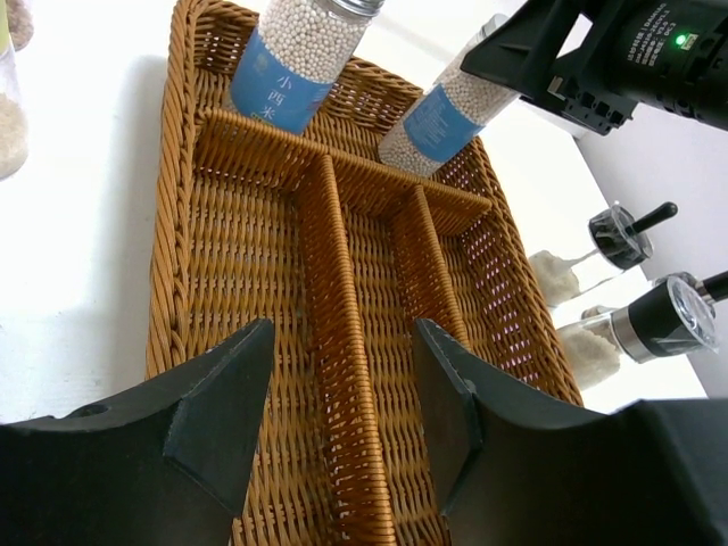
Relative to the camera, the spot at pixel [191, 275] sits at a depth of 26.6 centimeters.
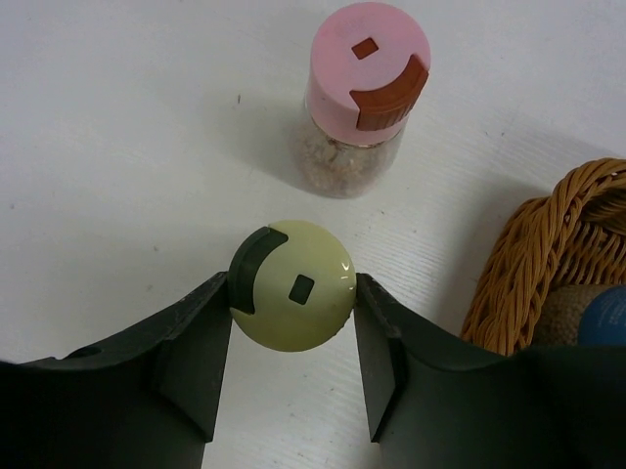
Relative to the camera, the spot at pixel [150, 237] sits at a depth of 24.2 centimeters.
